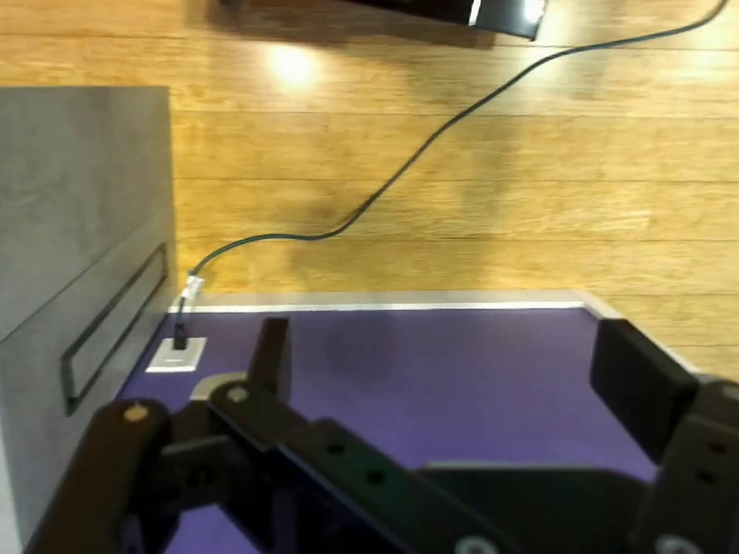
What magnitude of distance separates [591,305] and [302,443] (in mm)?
1275

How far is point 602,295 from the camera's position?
53.78 inches

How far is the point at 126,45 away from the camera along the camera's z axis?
3.373 ft

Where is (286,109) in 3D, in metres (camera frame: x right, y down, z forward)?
(-0.164, -0.330, 1.108)

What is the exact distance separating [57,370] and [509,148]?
0.96m

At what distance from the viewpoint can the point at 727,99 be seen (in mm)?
1237

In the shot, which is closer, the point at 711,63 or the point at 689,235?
the point at 711,63

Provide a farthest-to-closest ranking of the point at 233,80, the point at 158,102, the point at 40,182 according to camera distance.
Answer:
1. the point at 233,80
2. the point at 158,102
3. the point at 40,182

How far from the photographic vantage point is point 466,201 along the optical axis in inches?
48.68

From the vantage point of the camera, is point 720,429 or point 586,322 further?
point 586,322

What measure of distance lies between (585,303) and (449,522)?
129.1cm

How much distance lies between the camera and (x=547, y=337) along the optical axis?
110.4cm

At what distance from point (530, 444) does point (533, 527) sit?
73.1 centimetres

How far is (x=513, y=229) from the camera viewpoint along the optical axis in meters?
1.27

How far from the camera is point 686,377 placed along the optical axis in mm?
132

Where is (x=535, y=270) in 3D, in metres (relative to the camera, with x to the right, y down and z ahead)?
(0.378, -0.015, 1.318)

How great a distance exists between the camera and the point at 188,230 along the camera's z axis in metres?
1.17
